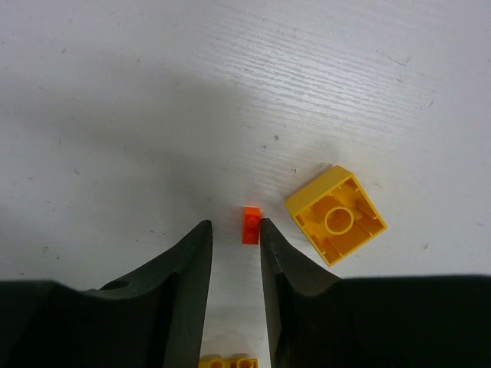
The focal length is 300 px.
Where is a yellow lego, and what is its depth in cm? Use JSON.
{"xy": [335, 215], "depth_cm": 13.6}
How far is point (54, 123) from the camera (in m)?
0.134
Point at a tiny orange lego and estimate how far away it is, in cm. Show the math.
Position in the image: (250, 225)
Endpoints: (249, 245), (253, 206)
Apparent size = sqrt((253 - 249)^2 + (245 - 206)^2) = 39 px
Physical size ≈ 1.9 cm
Distance from the camera = focal length * physical size / apparent size = 300 * 1.9 / 39 = 14.6 cm
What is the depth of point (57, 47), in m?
0.126
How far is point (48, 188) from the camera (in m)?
0.142
